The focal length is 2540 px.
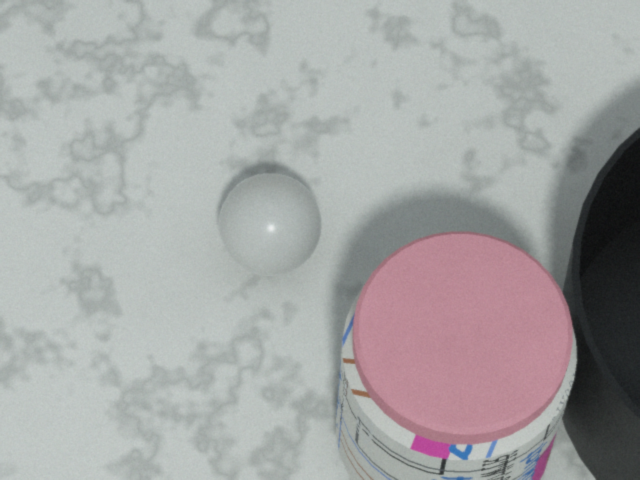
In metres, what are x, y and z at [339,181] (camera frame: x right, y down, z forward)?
(0.008, -0.025, 1.089)

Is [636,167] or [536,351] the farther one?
[636,167]

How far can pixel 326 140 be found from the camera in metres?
1.097

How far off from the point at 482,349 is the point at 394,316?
0.035 meters

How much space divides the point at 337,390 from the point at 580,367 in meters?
0.117

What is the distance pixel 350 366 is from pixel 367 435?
0.097 ft

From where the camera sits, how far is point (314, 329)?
1.061 metres

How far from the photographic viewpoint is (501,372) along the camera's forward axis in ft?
3.068

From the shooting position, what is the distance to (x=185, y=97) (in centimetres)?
110.5

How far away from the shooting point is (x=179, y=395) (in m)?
1.047

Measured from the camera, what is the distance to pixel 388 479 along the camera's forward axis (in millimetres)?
985

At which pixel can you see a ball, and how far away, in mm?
[270, 224], 1035 mm

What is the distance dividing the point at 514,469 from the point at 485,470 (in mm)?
18

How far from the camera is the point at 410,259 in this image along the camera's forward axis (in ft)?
3.127

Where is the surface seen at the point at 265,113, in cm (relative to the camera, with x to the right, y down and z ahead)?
(-2.4, -5.5, 110.2)

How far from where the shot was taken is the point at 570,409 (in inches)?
40.27

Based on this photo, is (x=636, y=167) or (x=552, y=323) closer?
(x=552, y=323)
